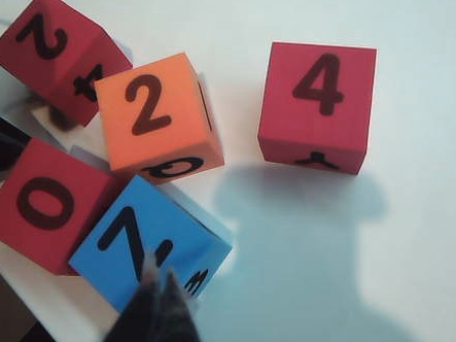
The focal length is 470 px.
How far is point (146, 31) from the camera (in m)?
0.31
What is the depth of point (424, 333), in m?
0.22
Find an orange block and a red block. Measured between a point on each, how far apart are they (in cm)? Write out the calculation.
Orange block: pixel (159, 127), depth ≈ 23.1 cm
Red block: pixel (53, 197), depth ≈ 23.1 cm
Difference across the image ≈ 6.2 cm
Depth difference = 23.1 − 23.1 = 0.0 cm
Total distance = √(difference across the image² + depth difference²) = √(6.2² + 0.0²) = 6.2 cm
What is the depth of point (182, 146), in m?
0.23
